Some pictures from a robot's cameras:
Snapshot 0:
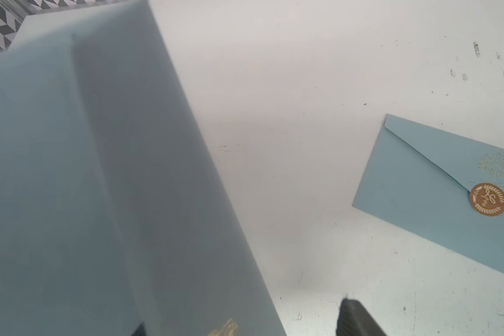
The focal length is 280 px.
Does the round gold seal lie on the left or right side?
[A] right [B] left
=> A
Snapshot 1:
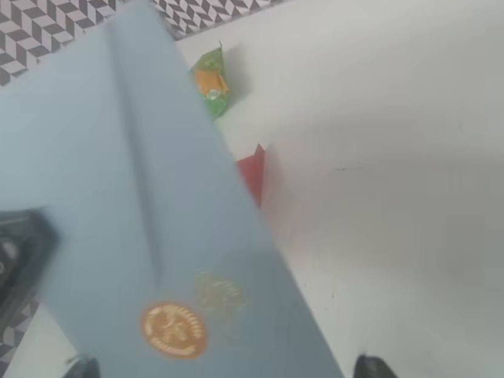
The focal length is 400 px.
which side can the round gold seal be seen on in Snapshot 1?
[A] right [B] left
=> B
